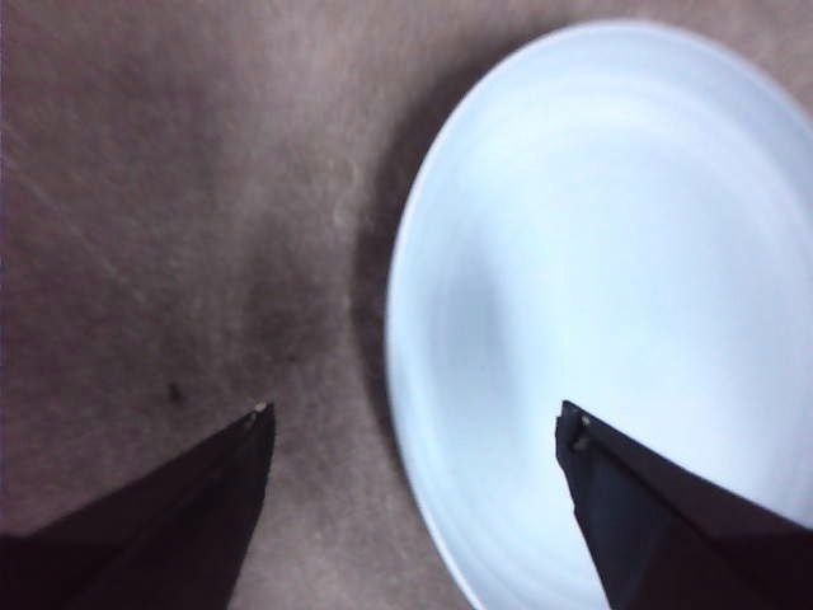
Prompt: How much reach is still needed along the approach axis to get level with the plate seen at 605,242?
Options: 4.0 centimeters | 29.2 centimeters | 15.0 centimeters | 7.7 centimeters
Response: 7.7 centimeters

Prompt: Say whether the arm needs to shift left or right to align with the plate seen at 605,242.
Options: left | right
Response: right

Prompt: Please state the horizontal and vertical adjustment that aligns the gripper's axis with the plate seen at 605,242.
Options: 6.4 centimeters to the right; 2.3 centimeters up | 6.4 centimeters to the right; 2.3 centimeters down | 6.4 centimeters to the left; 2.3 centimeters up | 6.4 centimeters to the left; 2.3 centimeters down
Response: 6.4 centimeters to the right; 2.3 centimeters up

